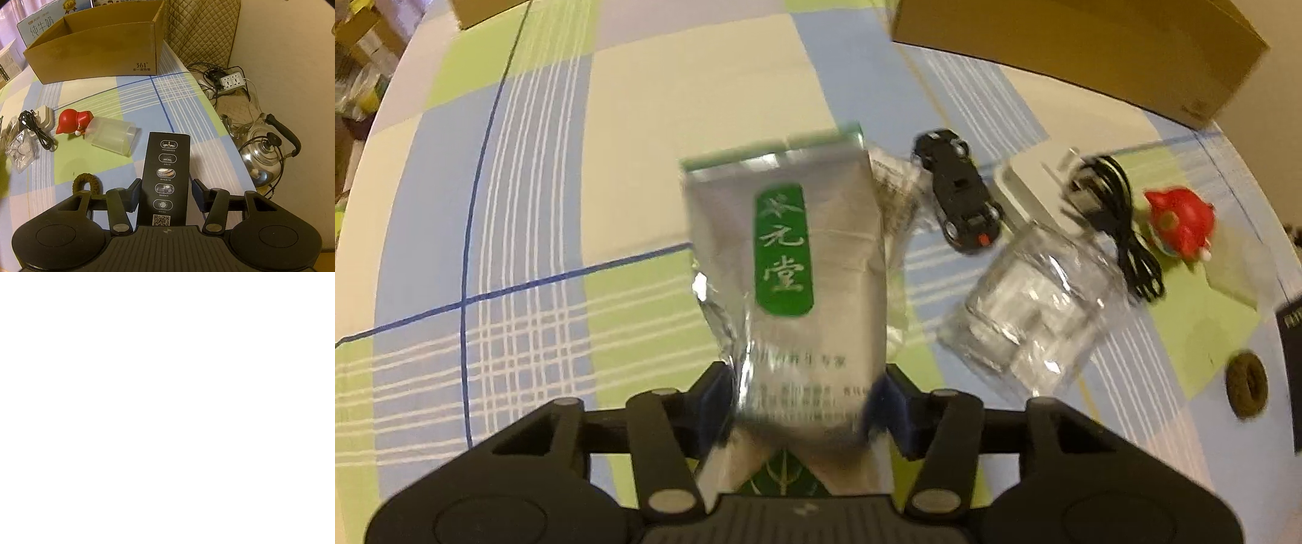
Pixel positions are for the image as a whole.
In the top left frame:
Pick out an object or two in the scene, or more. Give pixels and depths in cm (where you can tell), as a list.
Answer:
- open cardboard box (97,51): 26.1 cm
- kettle (265,159): 41.0 cm
- long black box (167,159): 13.1 cm
- brown ring (87,184)
- translucent cup (111,135): 22.6 cm

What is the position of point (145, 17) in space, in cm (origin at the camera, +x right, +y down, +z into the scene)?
(-6.4, -34.5, 36.0)

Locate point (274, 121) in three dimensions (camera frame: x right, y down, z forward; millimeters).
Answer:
(252, -38, 311)

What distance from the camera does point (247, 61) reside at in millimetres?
674

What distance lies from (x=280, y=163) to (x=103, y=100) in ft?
1.696

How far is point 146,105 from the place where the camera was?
286mm

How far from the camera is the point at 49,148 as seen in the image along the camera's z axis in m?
0.228

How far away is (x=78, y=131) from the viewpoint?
23.3 centimetres

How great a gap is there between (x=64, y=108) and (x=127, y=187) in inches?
8.81

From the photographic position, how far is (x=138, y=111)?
0.279m

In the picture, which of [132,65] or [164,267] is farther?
[132,65]

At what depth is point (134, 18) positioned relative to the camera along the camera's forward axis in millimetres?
362

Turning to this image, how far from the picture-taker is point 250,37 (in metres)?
0.584

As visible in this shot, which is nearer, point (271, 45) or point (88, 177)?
point (88, 177)

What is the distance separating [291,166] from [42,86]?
38.67 inches

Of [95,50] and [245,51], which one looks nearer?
[95,50]

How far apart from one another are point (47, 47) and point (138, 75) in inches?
8.92

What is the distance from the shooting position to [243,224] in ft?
0.177
